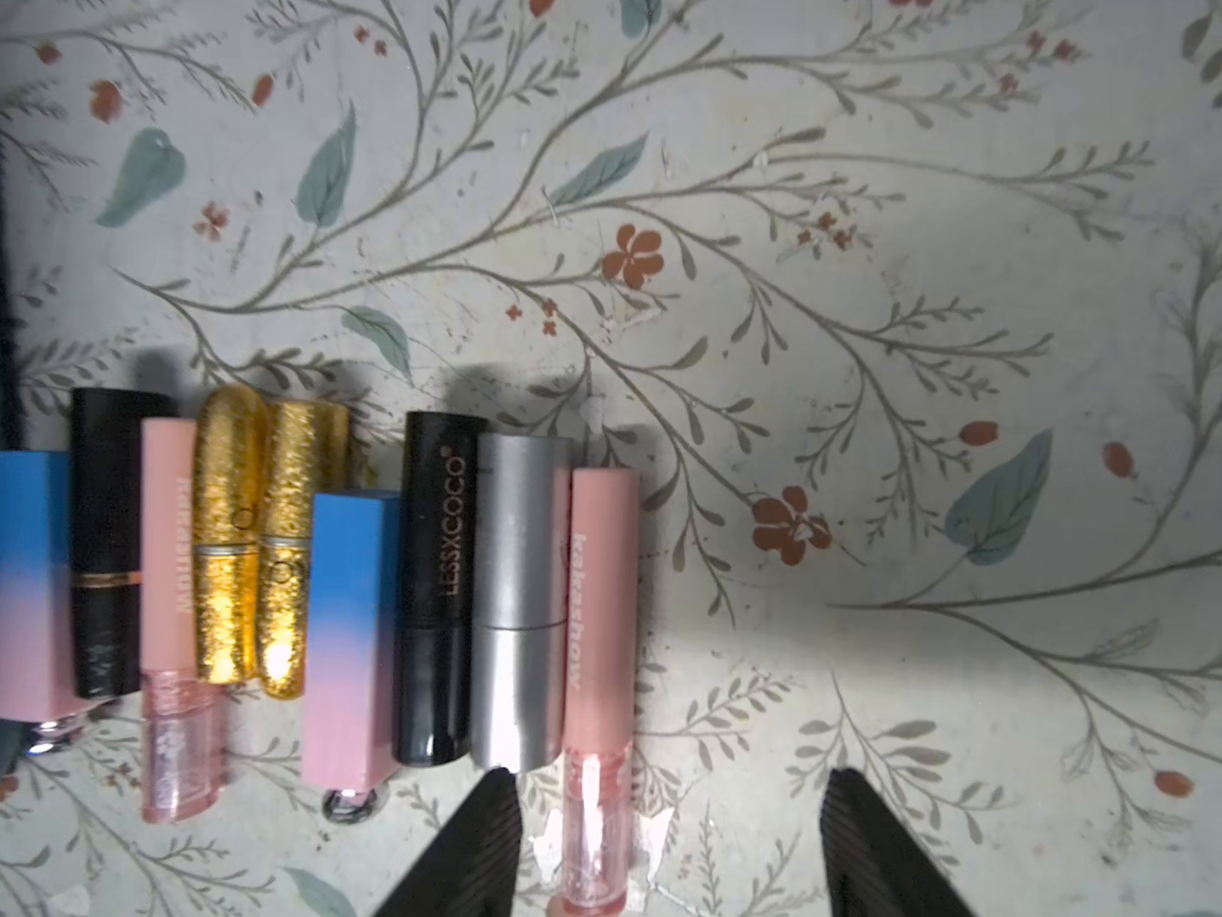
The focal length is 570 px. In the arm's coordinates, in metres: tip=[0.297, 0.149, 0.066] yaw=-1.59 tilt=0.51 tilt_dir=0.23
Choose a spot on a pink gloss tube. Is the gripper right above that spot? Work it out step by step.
Pink gloss tube: pixel (602, 648)
Spot straight below the gripper: (711, 690)
Error right in the image ~ -0.025 m
Error up in the image ~ 0.014 m
Image right, in the arm's axes = (cos(yaw), sin(yaw)) = (cos(-1.59), sin(-1.59)) = (-0.019, -1.000)
Image up, in the arm's axes = (-sin(yaw), cos(yaw)) = (1.000, -0.019)
Move = error right * image right + error up * image up = -0.025 * (-0.019, -1.000) + 0.014 * (1.000, -0.019) = (0.014, 0.025) m
Target = tip + move = (0.297, 0.149) + (0.014, 0.025) = (0.311, 0.174) m
Distance to move = sqrt(0.014**2 + 0.025**2) = 0.029 m
Lined up (within 0.02 m)? 0.029 >= 0.02, so no
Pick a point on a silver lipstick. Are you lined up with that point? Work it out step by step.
Silver lipstick: pixel (520, 596)
Spot straight below the gripper: (711, 690)
Error right in the image ~ -0.043 m
Error up in the image ~ 0.025 m
Image right, in the arm's axes = (cos(yaw), sin(yaw)) = (cos(-1.59), sin(-1.59)) = (-0.019, -1.000)
Image up, in the arm's axes = (-sin(yaw), cos(yaw)) = (1.000, -0.019)
Move = error right * image right + error up * image up = -0.043 * (-0.019, -1.000) + 0.025 * (1.000, -0.019) = (0.026, 0.043) m
Target = tip + move = (0.297, 0.149) + (0.026, 0.043) = (0.323, 0.192) m
Distance to move = sqrt(0.026**2 + 0.043**2) = 0.050 m
Lined up (within 0.02 m)? 0.050 >= 0.02, so no
